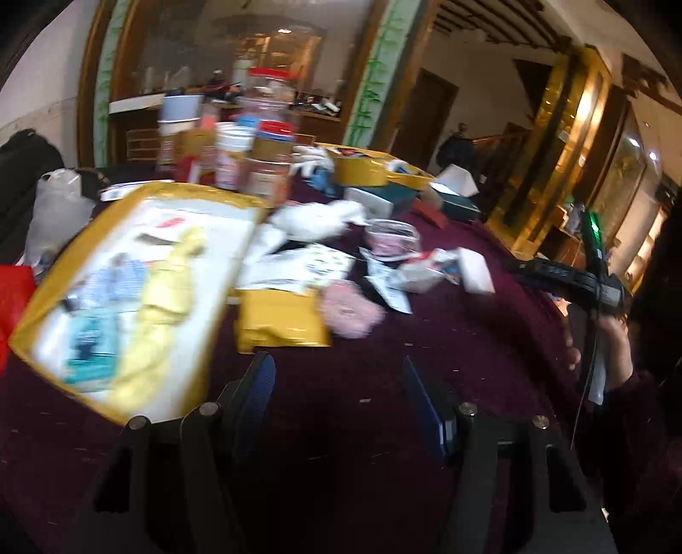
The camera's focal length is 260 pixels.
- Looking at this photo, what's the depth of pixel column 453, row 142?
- 256.7 cm or so.
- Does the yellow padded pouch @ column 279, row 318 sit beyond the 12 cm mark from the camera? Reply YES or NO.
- YES
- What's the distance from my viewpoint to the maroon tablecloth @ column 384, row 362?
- That's 22.9 cm.
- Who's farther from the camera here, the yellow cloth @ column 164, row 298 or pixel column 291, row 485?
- I think the yellow cloth @ column 164, row 298.
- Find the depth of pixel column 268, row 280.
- It's roughly 23.8 cm from the lens.
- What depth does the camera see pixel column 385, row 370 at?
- Its depth is about 22.3 cm.
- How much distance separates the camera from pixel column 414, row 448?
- 17.1 cm from the camera.
